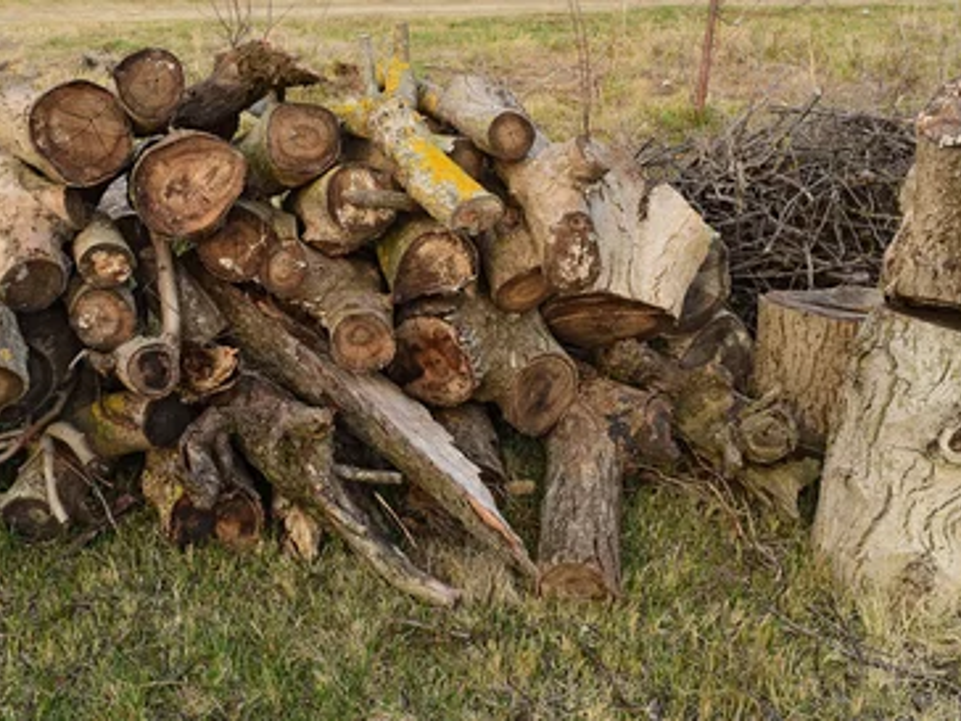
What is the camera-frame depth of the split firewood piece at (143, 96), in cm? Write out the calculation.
Edge pixels: (148, 47), (148, 135)
Actual size across the line of sight ≈ 31.7 cm
Size in pixels = 135 - 47 = 88 px
Focal length ≈ 1100 px
Distance = focal length × actual size / size in pixels = 1100 × 31.7 / 88 = 396.2 cm
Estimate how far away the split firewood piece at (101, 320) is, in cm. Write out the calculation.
Edge pixels: (66, 315), (138, 315)
Actual size across the line of sight ≈ 26.5 cm
Size in pixels = 138 - 66 = 72 px
Distance = focal length × actual size / size in pixels = 1100 × 26.5 / 72 = 404.9 cm
